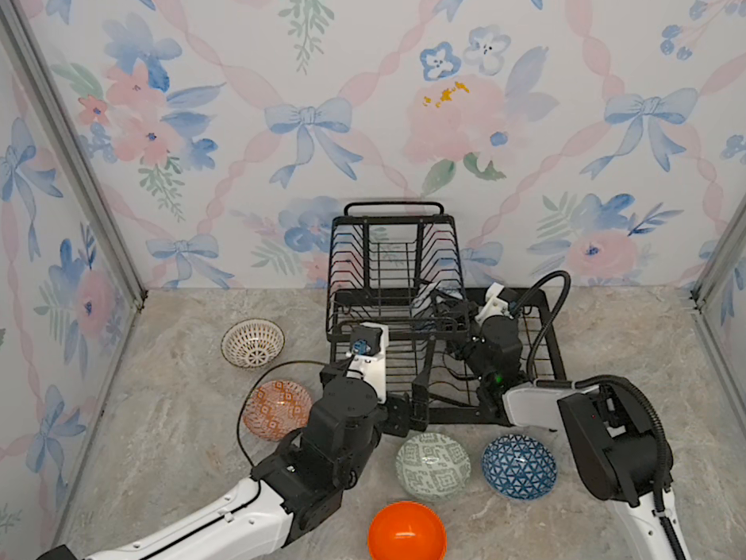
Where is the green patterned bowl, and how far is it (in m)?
(433, 466), 0.961 m
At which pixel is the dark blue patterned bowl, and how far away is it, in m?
(521, 468), 0.963 m
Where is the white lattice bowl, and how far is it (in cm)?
(255, 343), 111.6 cm
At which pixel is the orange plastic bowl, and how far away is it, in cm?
(407, 539), 87.3 cm
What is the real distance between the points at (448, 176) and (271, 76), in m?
0.339
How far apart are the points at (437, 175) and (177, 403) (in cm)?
61.8
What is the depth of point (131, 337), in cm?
121.5
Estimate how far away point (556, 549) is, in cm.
89.7
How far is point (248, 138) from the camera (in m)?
1.001
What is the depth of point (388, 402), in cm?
70.2
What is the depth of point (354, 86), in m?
0.930
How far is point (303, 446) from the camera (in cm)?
62.1
